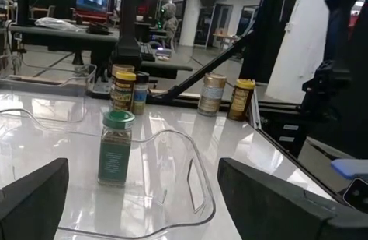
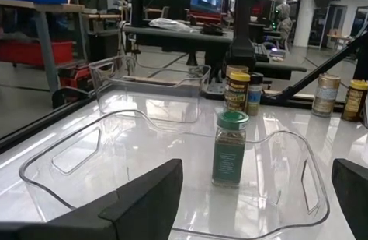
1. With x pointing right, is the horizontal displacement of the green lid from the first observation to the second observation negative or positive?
positive
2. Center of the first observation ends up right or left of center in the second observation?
right
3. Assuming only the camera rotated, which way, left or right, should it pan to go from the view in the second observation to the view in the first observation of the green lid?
right
